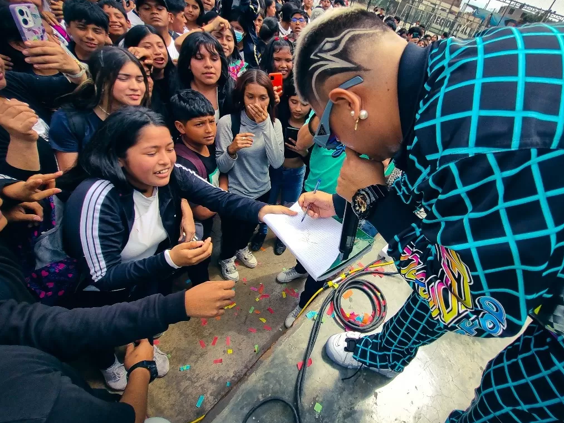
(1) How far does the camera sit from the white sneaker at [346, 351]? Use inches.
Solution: I'd say 42.5 inches.
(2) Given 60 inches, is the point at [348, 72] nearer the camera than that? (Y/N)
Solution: Y.
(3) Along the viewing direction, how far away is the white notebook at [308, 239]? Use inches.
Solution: 40.9 inches or so.
